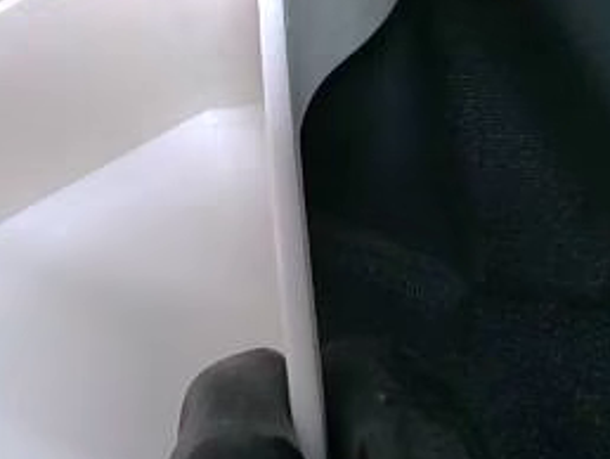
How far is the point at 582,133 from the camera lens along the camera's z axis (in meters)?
0.135

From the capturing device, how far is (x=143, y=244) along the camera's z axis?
0.469ft

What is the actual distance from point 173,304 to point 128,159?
0.088 ft

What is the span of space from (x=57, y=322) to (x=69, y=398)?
0.042 feet

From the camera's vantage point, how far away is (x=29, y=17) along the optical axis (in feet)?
0.414

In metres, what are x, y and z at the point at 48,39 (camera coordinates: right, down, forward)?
(-0.034, -0.025, 0.129)

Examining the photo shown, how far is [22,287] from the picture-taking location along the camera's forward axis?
0.144 m

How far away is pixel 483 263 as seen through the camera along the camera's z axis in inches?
5.03

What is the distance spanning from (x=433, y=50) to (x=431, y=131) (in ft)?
0.047

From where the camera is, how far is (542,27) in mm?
146

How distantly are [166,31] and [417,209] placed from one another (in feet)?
0.137

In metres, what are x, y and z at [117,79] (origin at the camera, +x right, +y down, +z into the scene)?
(-0.027, -0.021, 0.137)

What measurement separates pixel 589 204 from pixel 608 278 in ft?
0.036

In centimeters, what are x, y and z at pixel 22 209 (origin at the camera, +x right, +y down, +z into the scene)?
(-4.5, -0.3, 15.1)

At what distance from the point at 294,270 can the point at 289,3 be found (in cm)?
4.2

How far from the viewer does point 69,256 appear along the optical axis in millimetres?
145

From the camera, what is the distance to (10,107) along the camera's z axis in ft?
0.446

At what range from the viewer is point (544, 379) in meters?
0.117
